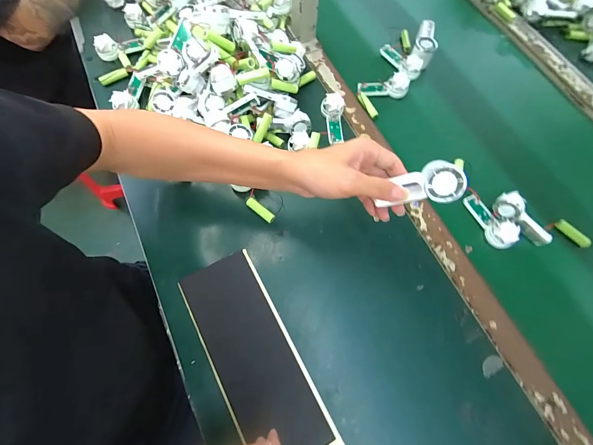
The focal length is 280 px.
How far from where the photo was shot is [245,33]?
45.3 centimetres

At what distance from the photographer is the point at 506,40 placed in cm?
63.3

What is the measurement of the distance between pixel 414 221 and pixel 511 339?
0.209 meters

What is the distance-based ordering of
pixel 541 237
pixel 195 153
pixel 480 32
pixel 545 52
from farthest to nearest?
pixel 480 32, pixel 545 52, pixel 541 237, pixel 195 153

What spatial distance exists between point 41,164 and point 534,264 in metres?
0.674

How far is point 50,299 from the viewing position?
281 mm

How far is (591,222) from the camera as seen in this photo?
0.477 m

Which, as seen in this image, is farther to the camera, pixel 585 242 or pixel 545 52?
pixel 545 52

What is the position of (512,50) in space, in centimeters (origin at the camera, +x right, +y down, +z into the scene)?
(47.9, -38.1, 62.8)

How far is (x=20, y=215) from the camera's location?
8.99 inches

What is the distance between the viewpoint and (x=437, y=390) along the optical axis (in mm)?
380

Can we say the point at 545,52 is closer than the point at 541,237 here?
No

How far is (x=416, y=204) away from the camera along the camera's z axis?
465 mm

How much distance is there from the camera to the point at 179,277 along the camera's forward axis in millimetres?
412

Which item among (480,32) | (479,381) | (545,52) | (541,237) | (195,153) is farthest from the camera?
(480,32)

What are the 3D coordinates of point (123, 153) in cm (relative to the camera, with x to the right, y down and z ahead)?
(-21.1, -8.3, 34.5)

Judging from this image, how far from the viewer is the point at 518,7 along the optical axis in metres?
0.636

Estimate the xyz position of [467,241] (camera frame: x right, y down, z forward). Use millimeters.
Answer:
(286, 32, 475)

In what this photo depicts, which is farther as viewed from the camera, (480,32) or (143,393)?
(480,32)

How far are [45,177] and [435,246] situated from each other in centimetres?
49.1

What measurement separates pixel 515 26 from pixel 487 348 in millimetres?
692

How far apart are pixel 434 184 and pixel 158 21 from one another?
558mm

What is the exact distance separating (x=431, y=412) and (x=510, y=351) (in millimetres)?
143
